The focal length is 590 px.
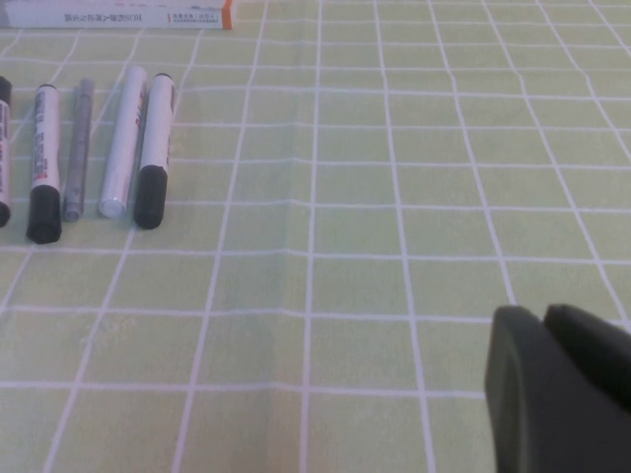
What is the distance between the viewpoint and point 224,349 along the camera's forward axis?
0.849ft

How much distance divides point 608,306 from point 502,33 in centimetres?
28.3

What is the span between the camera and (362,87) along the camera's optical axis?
0.421m

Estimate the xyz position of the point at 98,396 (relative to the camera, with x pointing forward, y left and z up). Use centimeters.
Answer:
(24.3, 8.5, -6.2)

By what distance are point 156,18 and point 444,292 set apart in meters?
0.347

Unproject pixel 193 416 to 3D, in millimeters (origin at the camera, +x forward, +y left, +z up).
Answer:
(236, 45, -68)

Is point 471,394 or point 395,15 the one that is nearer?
point 471,394

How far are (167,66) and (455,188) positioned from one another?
23.7 cm

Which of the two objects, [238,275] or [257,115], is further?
[257,115]

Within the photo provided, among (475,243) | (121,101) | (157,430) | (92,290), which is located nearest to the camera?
(157,430)

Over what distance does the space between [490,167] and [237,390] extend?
0.668 feet

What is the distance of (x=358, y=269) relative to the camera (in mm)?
293

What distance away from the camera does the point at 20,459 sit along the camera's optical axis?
0.224 m

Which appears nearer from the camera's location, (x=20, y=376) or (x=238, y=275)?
(x=20, y=376)

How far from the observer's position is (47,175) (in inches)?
12.85

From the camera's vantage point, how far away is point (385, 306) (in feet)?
0.904

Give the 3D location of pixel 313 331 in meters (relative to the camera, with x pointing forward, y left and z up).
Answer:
(0.266, -0.002, -0.040)

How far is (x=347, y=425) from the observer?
232mm

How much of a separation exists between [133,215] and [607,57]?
365 millimetres

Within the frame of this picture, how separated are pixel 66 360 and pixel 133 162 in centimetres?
13.6

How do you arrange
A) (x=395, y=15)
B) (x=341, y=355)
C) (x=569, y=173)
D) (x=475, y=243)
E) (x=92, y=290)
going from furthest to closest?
(x=395, y=15), (x=569, y=173), (x=475, y=243), (x=92, y=290), (x=341, y=355)

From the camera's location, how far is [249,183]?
1.124ft

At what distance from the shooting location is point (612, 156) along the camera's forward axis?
359 millimetres
